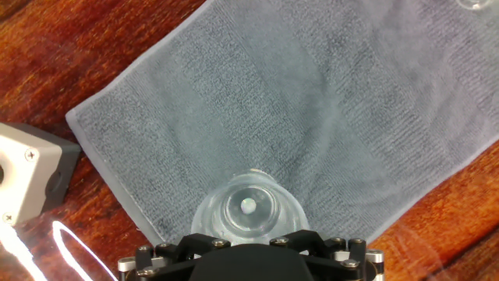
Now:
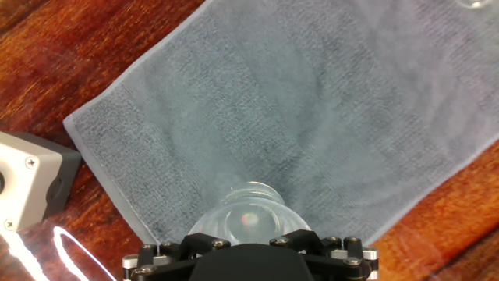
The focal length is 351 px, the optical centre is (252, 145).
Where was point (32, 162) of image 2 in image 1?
[32, 155]
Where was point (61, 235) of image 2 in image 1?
[61, 230]
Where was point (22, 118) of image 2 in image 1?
[20, 108]
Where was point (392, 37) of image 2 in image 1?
[396, 37]
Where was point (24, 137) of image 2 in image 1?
[23, 129]
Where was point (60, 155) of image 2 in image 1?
[59, 148]
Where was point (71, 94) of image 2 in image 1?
[70, 85]
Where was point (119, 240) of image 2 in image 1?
[118, 235]
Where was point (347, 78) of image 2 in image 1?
[350, 77]
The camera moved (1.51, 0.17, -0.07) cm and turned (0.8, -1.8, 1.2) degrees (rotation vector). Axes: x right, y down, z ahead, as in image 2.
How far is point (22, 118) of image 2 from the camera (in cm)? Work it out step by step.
Same point in image 1: (20, 108)
Lens distortion: small
Without the rotation = (20, 108) rotated by (-0.8, 1.8, -1.2) degrees = (35, 118)
Parallax in x = 35 - 22 = 13 px
Pixels from centre = 35 - 252 = -217 px
Depth = (focal length · move right - pixels from centre · move ahead) / parallax = (351 · 1.51 - (-217) · (-0.07)) / 13 = (530.01 - 15.19) / 13 = 514.82 / 13 = 39.6 cm
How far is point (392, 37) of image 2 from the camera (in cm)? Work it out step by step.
Same point in image 1: (396, 37)
Lens distortion: small
Without the rotation = (396, 37) rotated by (-0.8, 1.8, -1.2) degrees = (406, 38)
Parallax in x = 406 - 392 = 14 px
Pixels from centre = 406 - 252 = 154 px
Depth = (focal length · move right - pixels from centre · move ahead) / parallax = (351 · 1.51 - 154 · (-0.07)) / 14 = (530.01 - (-10.78)) / 14 = 540.79 / 14 = 38.6 cm
